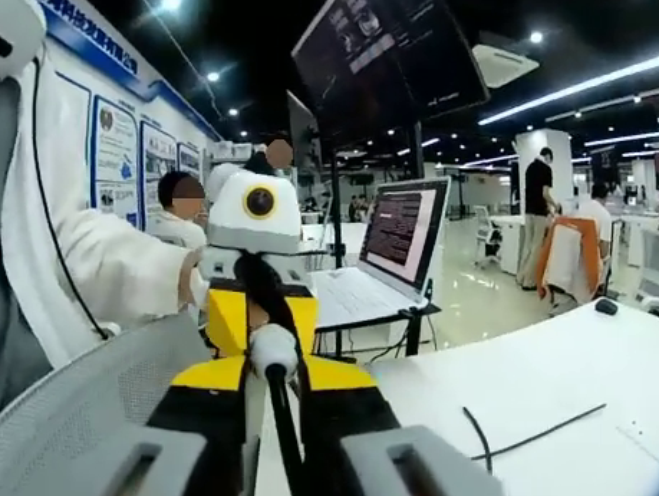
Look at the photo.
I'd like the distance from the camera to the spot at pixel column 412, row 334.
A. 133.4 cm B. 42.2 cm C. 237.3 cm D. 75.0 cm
D
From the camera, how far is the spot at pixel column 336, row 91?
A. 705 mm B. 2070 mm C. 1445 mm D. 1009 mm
A
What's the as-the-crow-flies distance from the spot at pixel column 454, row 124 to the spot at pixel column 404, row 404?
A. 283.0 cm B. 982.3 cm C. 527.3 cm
C
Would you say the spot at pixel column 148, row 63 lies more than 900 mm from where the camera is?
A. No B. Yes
B
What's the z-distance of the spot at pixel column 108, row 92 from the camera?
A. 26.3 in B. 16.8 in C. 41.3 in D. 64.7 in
D
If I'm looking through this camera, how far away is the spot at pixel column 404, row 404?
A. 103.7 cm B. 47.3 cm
B
